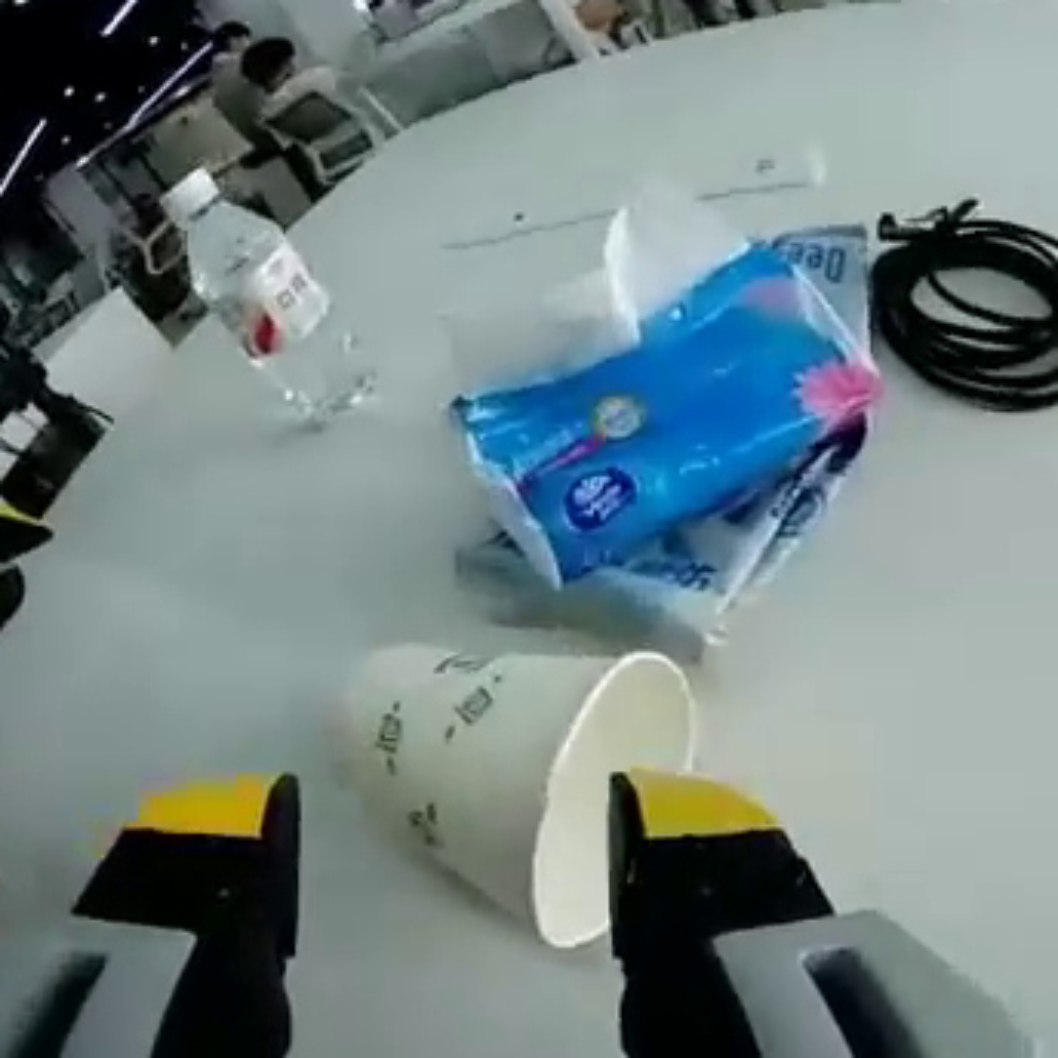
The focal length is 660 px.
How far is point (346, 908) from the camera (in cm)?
19.5
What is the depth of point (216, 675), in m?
0.32
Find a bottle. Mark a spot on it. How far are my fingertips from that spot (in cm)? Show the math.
Where the fingertips would meet: pixel (489, 757), depth: about 12.8 cm
Bottle: pixel (250, 278), depth: about 35.0 cm
Ahead = object depth - fingertip depth = 35.0 - 12.8 = 22.2 cm
Right of the fingertips: about -11.7 cm
Down from the fingertips: about -17.7 cm
Straight-line distance = sqrt(ahead^2 + right^2 + down^2) = sqrt(22.2^2 + (-11.7)^2 + (-17.7)^2) = 30.7 cm
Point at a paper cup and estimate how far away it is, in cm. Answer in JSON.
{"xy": [490, 755], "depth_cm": 13.9}
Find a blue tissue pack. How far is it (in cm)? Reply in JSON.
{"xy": [625, 447], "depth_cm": 20.4}
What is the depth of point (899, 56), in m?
0.41
